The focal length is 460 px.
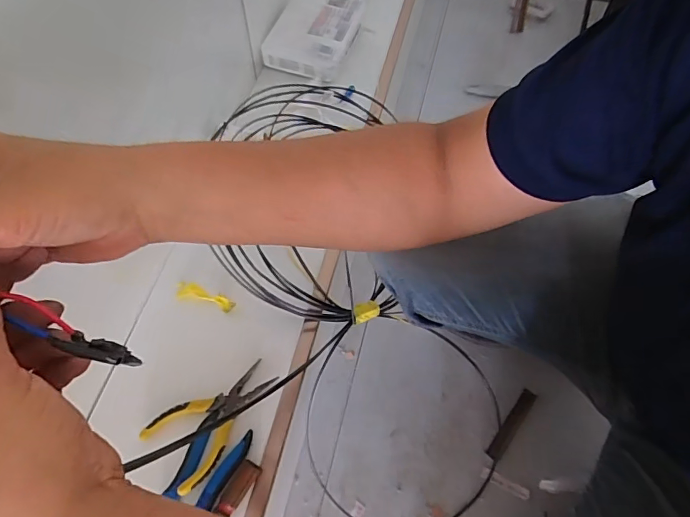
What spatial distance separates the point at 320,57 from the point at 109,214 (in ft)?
1.910

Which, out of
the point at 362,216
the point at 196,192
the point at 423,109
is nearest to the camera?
the point at 196,192

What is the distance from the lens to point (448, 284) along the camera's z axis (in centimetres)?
44.1

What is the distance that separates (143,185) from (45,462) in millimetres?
141

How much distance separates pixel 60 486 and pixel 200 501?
34.1cm

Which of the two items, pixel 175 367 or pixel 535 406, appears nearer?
pixel 175 367

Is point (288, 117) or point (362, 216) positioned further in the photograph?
point (288, 117)

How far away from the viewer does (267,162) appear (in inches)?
11.76

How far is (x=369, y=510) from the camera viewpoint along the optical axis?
0.663 metres

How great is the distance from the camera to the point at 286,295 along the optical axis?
0.573 m

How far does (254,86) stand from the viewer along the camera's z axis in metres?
0.785

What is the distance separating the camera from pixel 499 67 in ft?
3.271

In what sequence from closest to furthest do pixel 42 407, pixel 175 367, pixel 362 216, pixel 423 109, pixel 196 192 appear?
pixel 42 407
pixel 196 192
pixel 362 216
pixel 175 367
pixel 423 109

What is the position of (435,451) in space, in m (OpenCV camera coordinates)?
(0.140, 0.298, 0.707)

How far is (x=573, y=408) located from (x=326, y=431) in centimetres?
37.6

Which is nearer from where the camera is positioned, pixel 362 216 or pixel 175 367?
pixel 362 216

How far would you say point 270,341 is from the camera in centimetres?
59.6

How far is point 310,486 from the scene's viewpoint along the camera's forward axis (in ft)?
2.251

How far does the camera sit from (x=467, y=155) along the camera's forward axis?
1.079 feet

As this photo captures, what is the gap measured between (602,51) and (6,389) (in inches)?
13.44

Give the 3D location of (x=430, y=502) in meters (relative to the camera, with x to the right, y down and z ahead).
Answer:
(0.125, 0.355, 0.668)

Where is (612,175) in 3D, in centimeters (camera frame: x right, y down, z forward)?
(16.5, -5.1, 28.2)

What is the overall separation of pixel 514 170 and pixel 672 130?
0.293 feet
